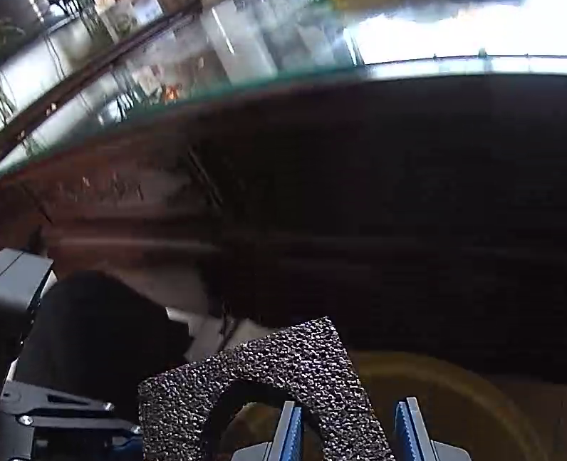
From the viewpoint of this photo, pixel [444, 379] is 0.316 m away.
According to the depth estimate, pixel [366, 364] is 0.355 m from the camera.
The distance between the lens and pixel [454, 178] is 0.243 m.
